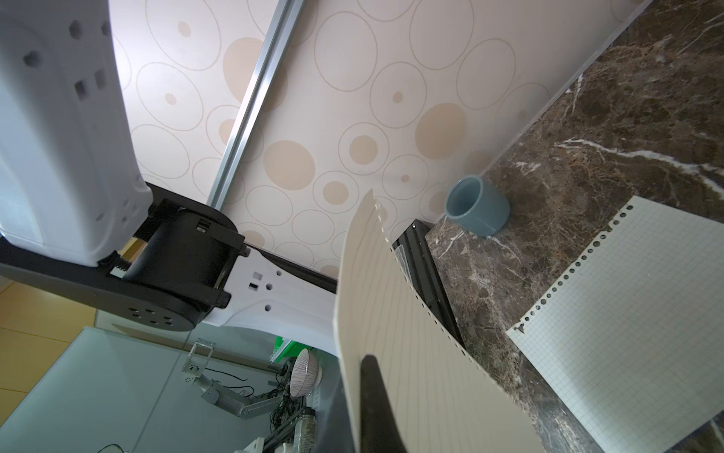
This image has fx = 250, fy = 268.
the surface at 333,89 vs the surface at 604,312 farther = The surface at 333,89.
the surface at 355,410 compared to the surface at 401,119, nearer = The surface at 355,410.
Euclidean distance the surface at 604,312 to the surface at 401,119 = 0.391 m.
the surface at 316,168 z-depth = 0.531 m.
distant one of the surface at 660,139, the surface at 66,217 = The surface at 660,139.
